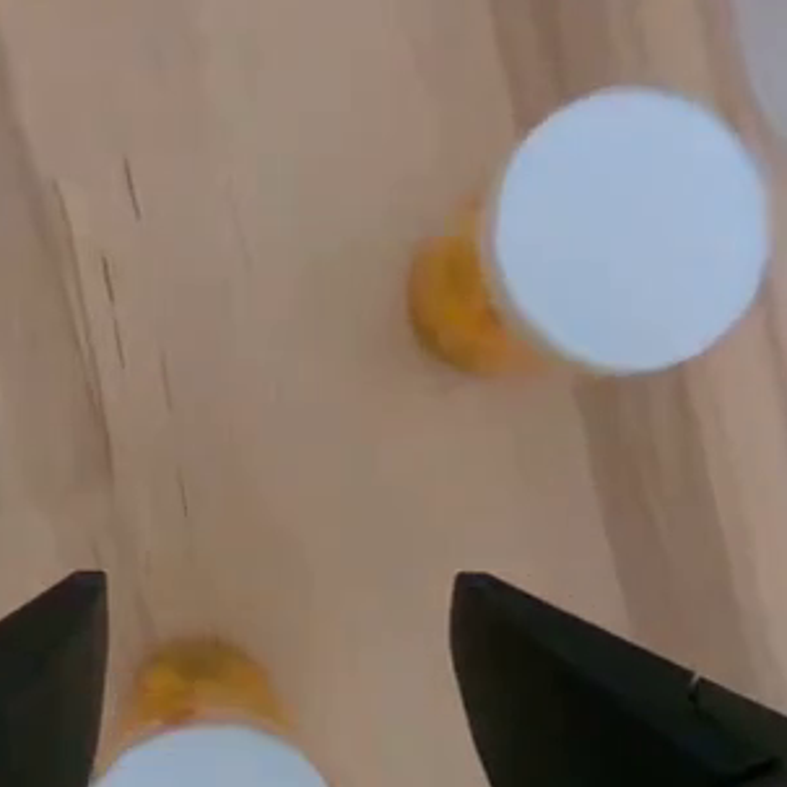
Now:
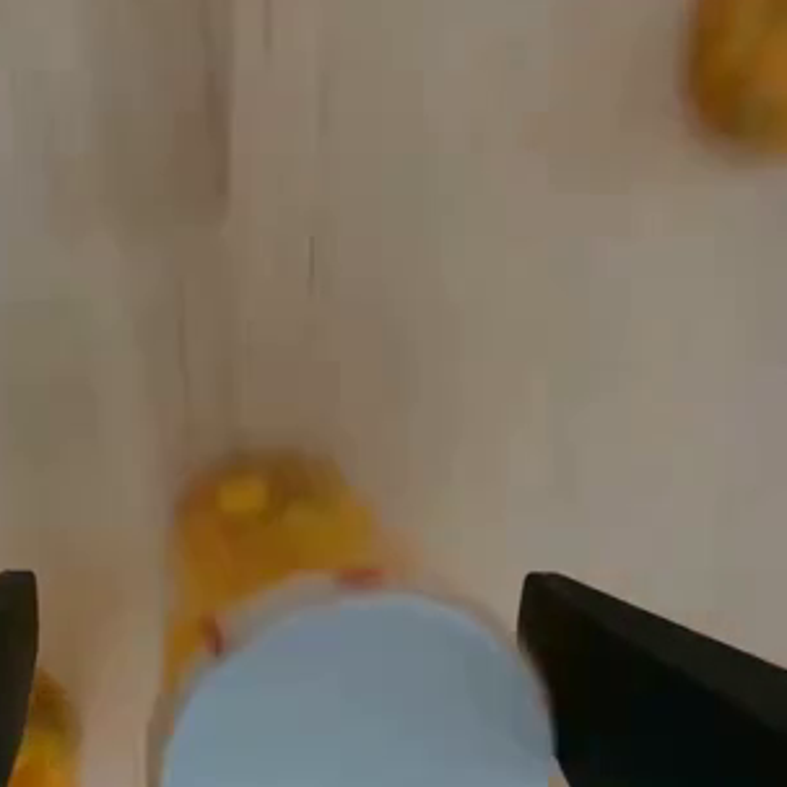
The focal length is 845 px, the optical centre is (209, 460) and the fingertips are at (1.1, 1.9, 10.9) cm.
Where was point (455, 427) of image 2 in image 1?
[320, 605]
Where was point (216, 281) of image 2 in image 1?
[117, 526]
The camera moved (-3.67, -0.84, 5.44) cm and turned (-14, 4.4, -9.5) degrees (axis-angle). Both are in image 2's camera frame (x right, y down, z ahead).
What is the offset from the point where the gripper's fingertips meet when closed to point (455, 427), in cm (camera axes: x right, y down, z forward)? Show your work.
Same point in image 1: (320, 605)
Lens distortion: small
Corrected for the turn = (320, 605) rotated by (14, -4.4, 9.5) degrees = (245, 408)
Disparity in x = 245 - 455 = -210 px
Pixels from centre = 245 - 209 = 36 px
Depth = (focal length * move right - pixels from centre * move ahead) / disparity = (845 * (-3.67) - 36 * 5.44) / (-210) = (-3101.15 - 195.84) / (-210) = -3296.99 / (-210) = 15.7 cm
Right of the camera = (x - centre x) * depth / focal length = (455 - 209) * 15.7 / 845 = 4.6 cm
Down from the camera = (y - centre y) * depth / focal length = (427 - 460) * 15.7 / 845 = -0.6 cm
Offset = (right, down, depth) - fingertips = (4.6, -0.6, 15.7) - (1.1, 1.9, 10.9) = (3.5, -2.5, 4.8) cm
Between the fingers? no
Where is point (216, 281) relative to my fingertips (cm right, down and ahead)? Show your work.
Same point in image 1: (117, 526)
Lens distortion: small
Corrected for the turn = (117, 526) rotated by (14, -4.4, 9.5) degrees = (56, 296)
Disparity in x = 56 - 216 = -160 px
Pixels from centre = 56 - 209 = -153 px
Depth = (focal length * move right - pixels from centre * move ahead) / disparity = (845 * (-3.67) - (-153) * 5.44) / (-160) = (-3101.15 - (-832.32)) / (-160) = -2268.83 / (-160) = 14.2 cm
Right of the camera = (x - centre x) * depth / focal length = (216 - 209) * 14.2 / 845 = 0.1 cm
Down from the camera = (y - centre y) * depth / focal length = (281 - 460) * 14.2 / 845 = -3.0 cm
Offset = (right, down, depth) - fingertips = (0.1, -3.0, 14.2) - (1.1, 1.9, 10.9) = (-1.0, -4.9, 3.3) cm
Between the fingers? no
